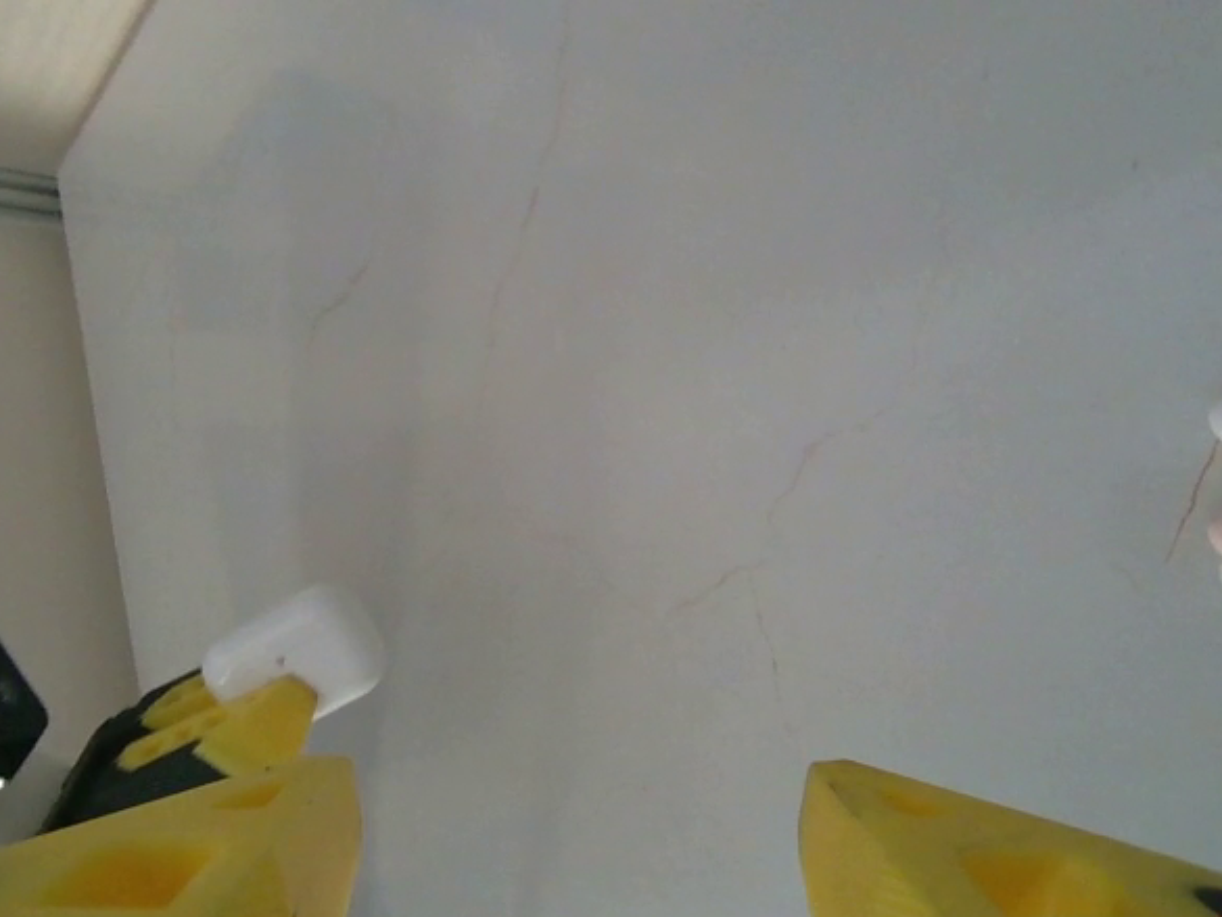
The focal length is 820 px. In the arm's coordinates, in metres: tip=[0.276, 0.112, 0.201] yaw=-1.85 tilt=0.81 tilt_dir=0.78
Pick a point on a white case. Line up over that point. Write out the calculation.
White case: at (297, 646)
Where the gripper would land: (1026, 573)
Gap right in the image: about -0.197 m
Gap up in the image: about -0.037 m
Image right, in the arm's axes = (cos(yaw), sin(yaw)) = (cos(-1.85), sin(-1.85)) = (-0.276, -0.961)
Image up, in the arm's axes = (-sin(yaw), cos(yaw)) = (0.961, -0.276)
Move = gap right * image right + gap up * image up = -0.197 * (-0.276, -0.961) + (-0.037) * (0.961, -0.276) = (0.019, 0.200) m
Target = tip + move = (0.276, 0.112) + (0.019, 0.200) = (0.295, 0.312) m
Distance to move = sqrt(0.019^2 + 0.200^2) = 0.201 m
Lined up before the move (within 0.02 m)? 0.201 >= 0.02, so no
